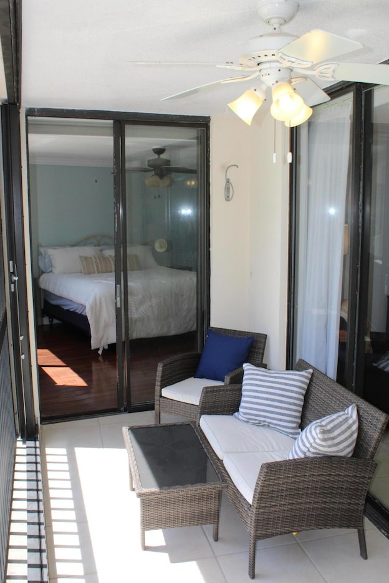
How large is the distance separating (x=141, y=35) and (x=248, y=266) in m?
2.42

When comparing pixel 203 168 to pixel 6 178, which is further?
pixel 203 168

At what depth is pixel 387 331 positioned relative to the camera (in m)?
2.83

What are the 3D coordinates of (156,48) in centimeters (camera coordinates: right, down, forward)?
(-19, -119, 250)

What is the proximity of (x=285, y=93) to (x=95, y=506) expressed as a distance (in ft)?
7.97

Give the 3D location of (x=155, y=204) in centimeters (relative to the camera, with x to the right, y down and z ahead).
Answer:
(-32, -72, 425)

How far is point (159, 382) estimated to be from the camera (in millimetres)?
3771

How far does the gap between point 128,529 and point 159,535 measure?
0.18 metres

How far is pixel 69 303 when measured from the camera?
658 centimetres

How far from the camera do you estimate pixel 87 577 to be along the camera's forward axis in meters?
2.39

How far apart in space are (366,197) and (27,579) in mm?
2635

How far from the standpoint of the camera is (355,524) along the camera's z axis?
253 cm

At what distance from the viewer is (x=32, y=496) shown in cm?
299

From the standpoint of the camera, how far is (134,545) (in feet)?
8.60

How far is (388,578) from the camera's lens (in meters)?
2.38

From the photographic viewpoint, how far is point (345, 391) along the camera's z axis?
2798 millimetres

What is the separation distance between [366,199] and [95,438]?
8.36 ft

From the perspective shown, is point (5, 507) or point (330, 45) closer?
point (330, 45)

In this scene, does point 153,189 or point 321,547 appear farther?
point 153,189

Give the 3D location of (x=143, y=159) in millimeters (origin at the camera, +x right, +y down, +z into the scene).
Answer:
(-417, -1087, 4183)

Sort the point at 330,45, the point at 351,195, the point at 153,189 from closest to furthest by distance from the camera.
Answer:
the point at 330,45, the point at 351,195, the point at 153,189

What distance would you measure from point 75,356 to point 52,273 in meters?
1.71

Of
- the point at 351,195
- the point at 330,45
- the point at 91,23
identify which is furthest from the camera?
the point at 351,195
